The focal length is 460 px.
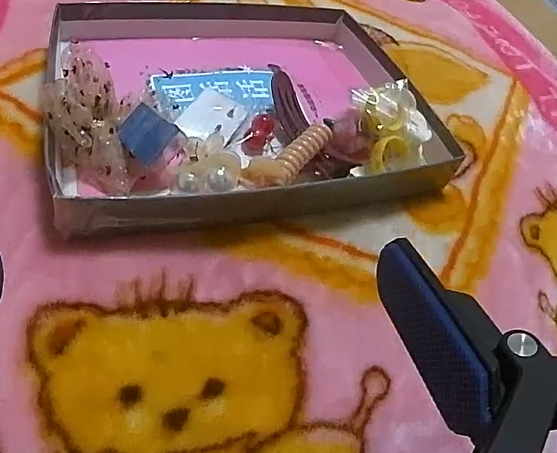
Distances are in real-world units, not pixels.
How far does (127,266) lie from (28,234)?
64 mm

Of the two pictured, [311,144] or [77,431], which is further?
[311,144]

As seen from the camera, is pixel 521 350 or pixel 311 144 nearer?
pixel 521 350

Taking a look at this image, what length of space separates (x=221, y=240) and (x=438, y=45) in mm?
436

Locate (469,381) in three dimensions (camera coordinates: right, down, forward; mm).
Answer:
(37, 31, 80)

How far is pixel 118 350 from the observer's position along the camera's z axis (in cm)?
22.4

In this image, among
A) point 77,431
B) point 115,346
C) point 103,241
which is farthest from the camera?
point 103,241

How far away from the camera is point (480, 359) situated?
0.08 metres

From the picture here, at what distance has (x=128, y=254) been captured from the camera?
0.860 ft

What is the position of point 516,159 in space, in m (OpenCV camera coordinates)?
(0.254, -0.055, 0.443)

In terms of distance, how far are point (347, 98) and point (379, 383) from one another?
0.27m

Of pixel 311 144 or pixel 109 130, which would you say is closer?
pixel 109 130

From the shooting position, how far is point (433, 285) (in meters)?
0.10

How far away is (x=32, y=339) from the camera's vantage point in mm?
212

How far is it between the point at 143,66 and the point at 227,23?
106 mm

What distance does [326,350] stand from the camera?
258 millimetres

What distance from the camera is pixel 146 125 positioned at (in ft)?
0.90

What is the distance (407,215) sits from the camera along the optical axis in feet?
1.14

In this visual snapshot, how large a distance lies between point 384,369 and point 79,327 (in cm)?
17.1

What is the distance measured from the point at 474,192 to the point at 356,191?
14.3cm

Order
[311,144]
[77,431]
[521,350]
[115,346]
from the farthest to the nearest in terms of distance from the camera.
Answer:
1. [311,144]
2. [115,346]
3. [77,431]
4. [521,350]

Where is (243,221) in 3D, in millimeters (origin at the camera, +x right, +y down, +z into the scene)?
(-22, -3, 297)

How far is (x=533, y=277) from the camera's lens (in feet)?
1.12
